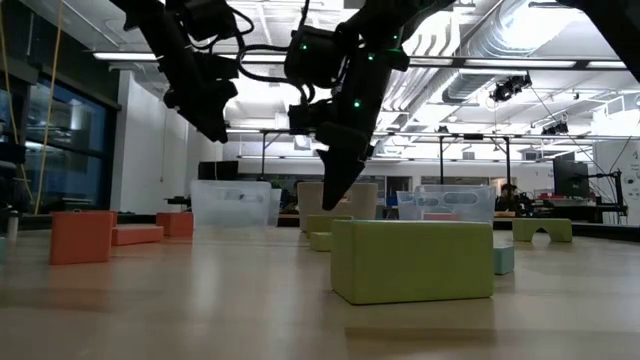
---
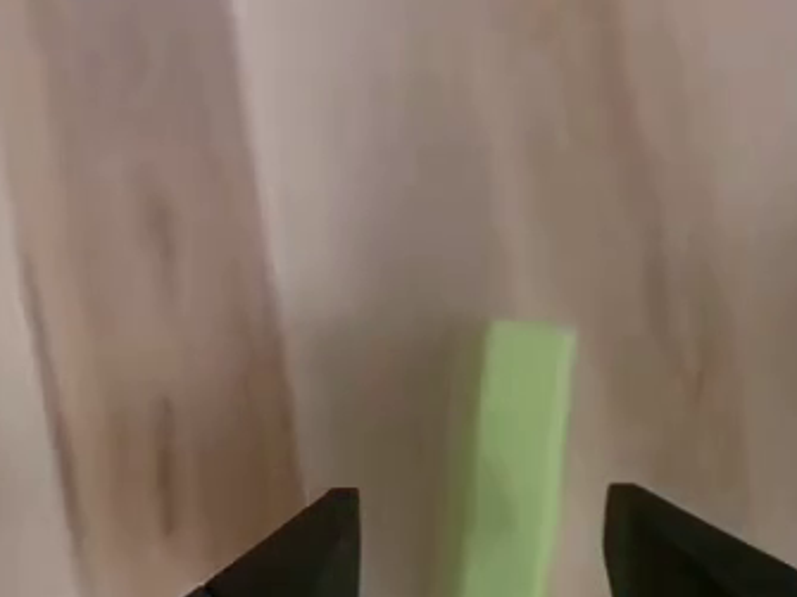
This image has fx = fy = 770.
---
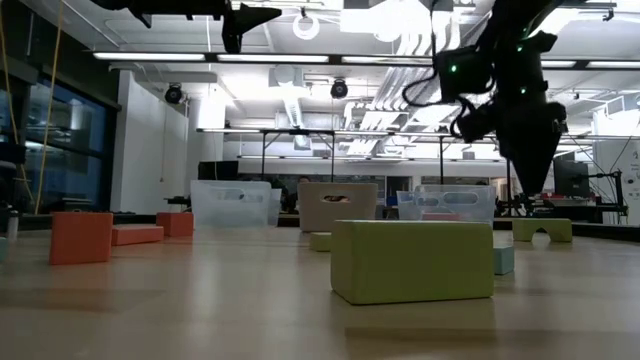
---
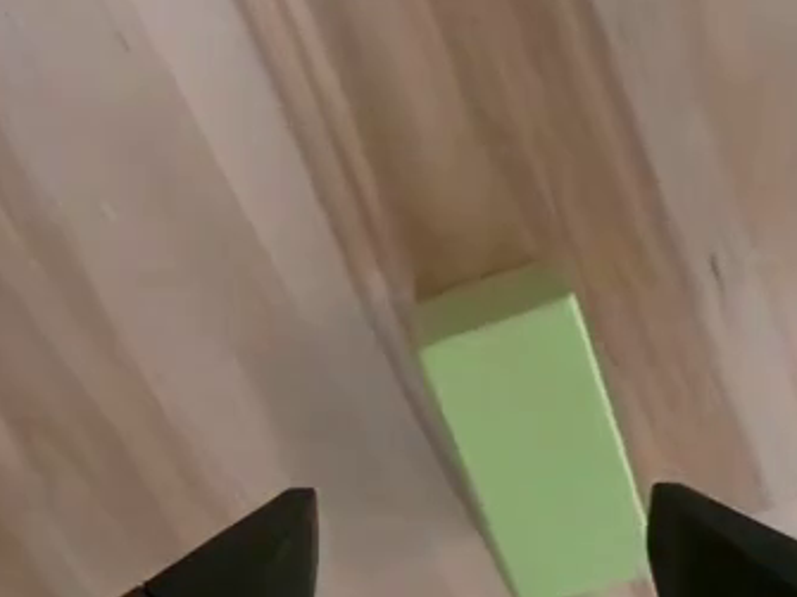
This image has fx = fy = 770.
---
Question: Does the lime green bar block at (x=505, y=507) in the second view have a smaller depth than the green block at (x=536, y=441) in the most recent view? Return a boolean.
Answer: True

